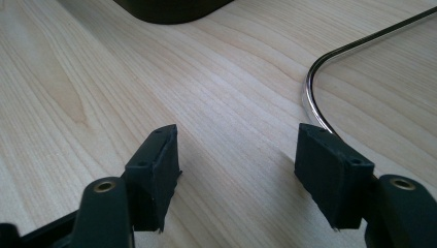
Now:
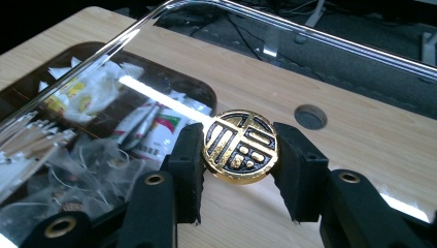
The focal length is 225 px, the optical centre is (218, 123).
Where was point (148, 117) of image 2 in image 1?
out of view
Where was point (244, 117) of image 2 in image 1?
moved
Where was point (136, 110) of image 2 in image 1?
out of view
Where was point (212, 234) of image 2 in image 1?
[323, 11]
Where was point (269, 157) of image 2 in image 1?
moved
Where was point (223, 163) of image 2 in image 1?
moved
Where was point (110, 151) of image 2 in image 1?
out of view
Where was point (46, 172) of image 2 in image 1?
out of view
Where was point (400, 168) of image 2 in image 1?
out of view
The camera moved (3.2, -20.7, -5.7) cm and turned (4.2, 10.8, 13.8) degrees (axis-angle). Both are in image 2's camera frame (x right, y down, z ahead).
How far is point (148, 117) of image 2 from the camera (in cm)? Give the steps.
Match in image 1: out of view, so can't triangulate
Estimated depth ≈ 27.1 cm
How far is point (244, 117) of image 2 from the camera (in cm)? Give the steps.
Match in image 1: it moved, so can't triangulate
Estimated depth ≈ 9.7 cm
